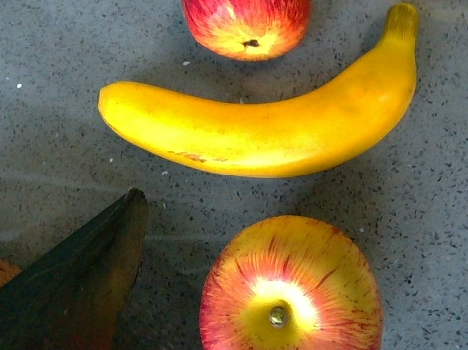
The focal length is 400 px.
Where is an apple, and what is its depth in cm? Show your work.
Pixel: (289, 288)
Endpoints: (204, 284), (376, 284)
Size in pixels = 376 - 204 = 172 px
Physical size ≈ 6.7 cm
Depth = focal length × physical size / size in pixels = 400 × 6.7 / 172 = 15.6 cm
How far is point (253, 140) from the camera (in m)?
0.191
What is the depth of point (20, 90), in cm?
30.1
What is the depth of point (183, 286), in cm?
22.0
